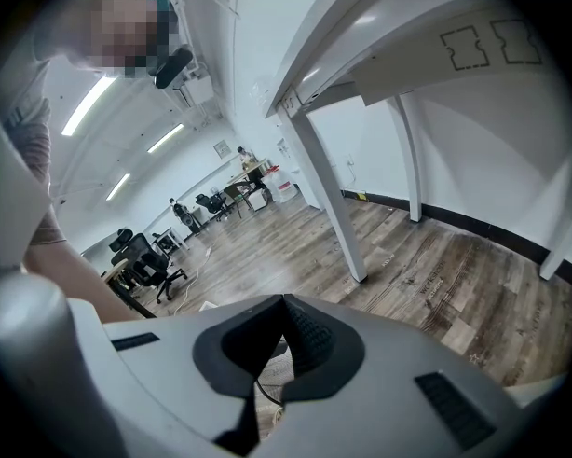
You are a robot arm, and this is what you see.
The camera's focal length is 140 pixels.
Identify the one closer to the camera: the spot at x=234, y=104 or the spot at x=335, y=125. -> The spot at x=335, y=125
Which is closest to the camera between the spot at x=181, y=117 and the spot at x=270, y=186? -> The spot at x=270, y=186
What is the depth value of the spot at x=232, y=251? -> 1.68 metres
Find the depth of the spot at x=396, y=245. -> 0.62 metres
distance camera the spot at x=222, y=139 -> 4.17 metres
